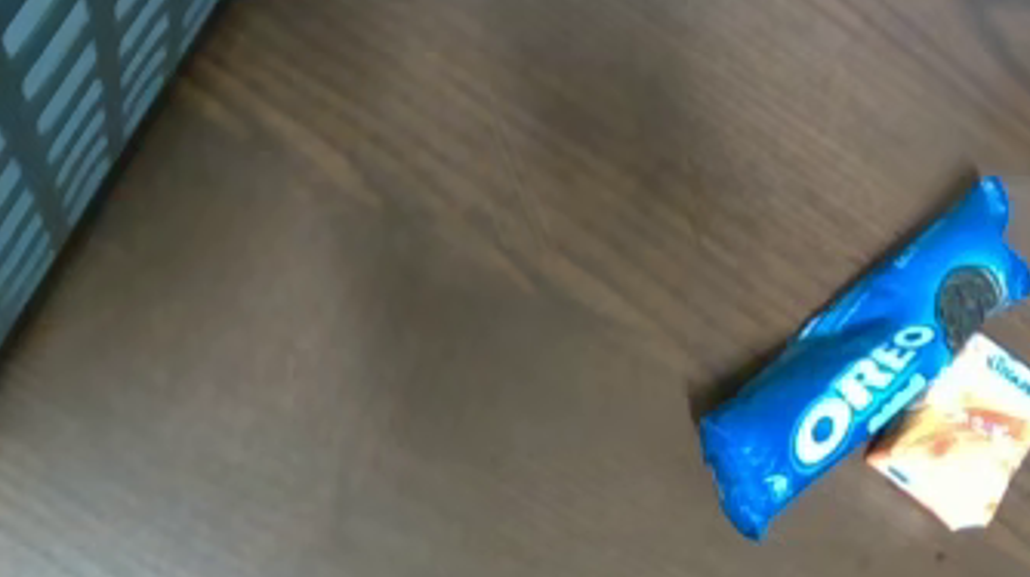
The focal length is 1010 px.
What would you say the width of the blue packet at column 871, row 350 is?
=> Approximately 2.1 inches.
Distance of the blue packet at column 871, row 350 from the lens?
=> Approximately 16.2 inches.
